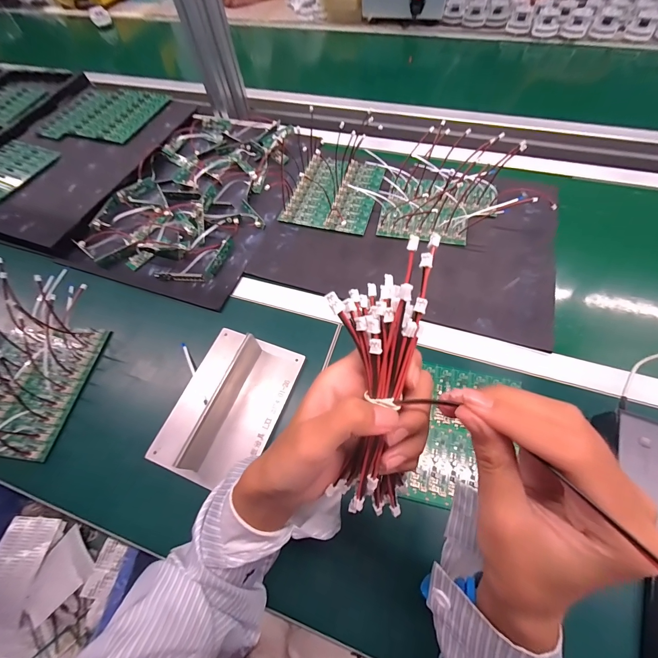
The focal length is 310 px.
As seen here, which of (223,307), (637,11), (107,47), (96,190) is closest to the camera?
(223,307)

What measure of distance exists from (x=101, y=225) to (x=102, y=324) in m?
0.203

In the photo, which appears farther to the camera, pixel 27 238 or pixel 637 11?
pixel 637 11

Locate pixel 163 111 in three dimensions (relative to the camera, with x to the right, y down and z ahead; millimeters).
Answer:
(-367, -484, 689)

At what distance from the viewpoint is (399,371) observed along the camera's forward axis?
0.163 meters

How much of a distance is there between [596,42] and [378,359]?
118.6 centimetres

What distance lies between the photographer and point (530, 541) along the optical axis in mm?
133

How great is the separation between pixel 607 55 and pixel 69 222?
4.356 ft

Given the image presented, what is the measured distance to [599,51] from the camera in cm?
81.1

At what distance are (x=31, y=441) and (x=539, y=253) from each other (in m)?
0.791

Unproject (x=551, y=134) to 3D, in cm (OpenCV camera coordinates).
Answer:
(43.6, -38.2, 60.7)

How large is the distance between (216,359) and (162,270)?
209 millimetres

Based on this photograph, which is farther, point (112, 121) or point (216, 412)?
point (112, 121)

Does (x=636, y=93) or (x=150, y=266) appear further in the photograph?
(x=636, y=93)

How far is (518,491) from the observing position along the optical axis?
13.6cm

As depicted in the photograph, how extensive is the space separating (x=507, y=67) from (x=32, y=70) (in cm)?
131.9

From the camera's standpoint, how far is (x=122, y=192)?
0.602 m

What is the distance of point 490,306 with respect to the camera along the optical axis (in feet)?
1.542

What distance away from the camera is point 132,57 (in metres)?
1.210

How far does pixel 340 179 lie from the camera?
1.974 ft

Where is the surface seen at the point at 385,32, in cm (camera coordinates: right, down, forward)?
(16.6, -87.5, 91.4)

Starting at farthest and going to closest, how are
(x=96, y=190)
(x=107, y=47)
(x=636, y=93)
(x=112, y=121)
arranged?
(x=107, y=47), (x=636, y=93), (x=112, y=121), (x=96, y=190)

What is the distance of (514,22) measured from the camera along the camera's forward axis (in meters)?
0.821
